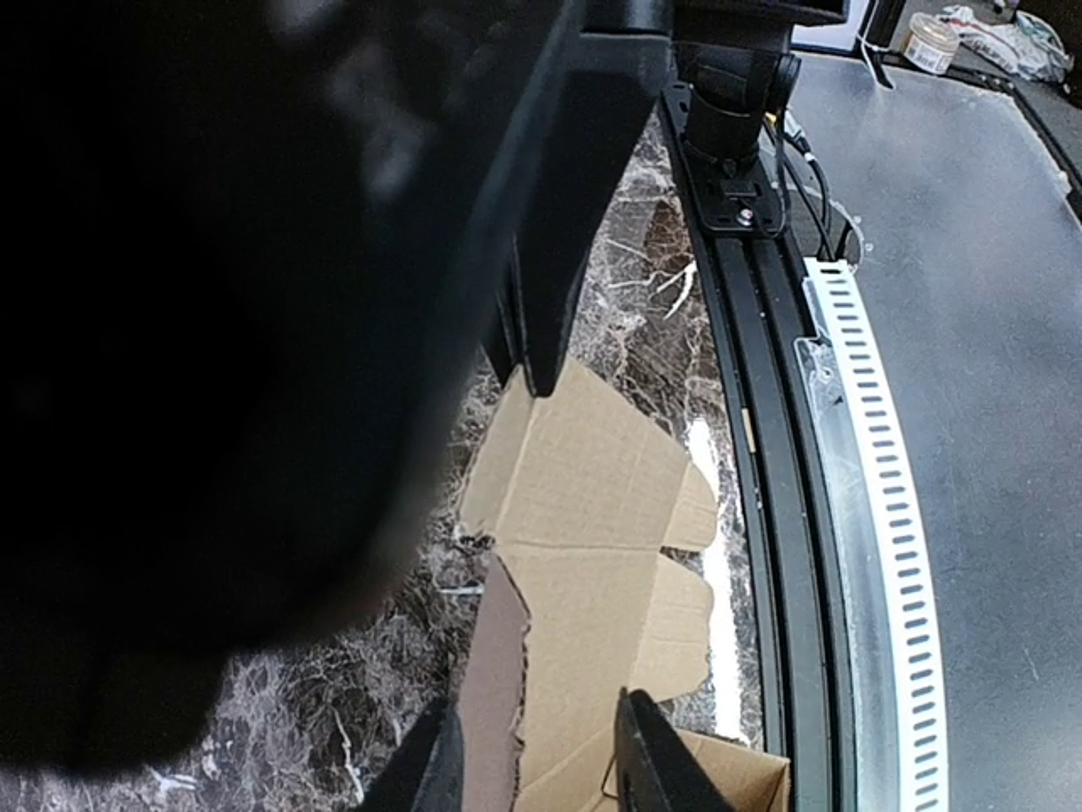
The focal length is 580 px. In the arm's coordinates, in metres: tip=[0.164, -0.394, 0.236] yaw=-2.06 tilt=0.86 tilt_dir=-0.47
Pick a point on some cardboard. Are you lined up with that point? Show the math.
Cardboard: at (553, 449)
Where the gripper would land if lowered vertically: (549, 683)
Gap right in the image ≈ 0.004 m
Gap up in the image ≈ 0.063 m
Image right, in the arm's axes = (cos(yaw), sin(yaw)) = (cos(-2.06), sin(-2.06)) = (-0.470, -0.883)
Image up, in the arm's axes = (-sin(yaw), cos(yaw)) = (0.883, -0.470)
Move = gap right · image right + gap up · image up = 0.004 · (-0.470, -0.883) + 0.063 · (0.883, -0.470) = (0.054, -0.033) m
Target = tip + move = (0.164, -0.394) + (0.054, -0.033) = (0.218, -0.427) m
Distance to move = √(0.054² + (-0.033)²) = 0.063 m
Lined up (within 0.02 m)? 0.063 ≥ 0.02, so no
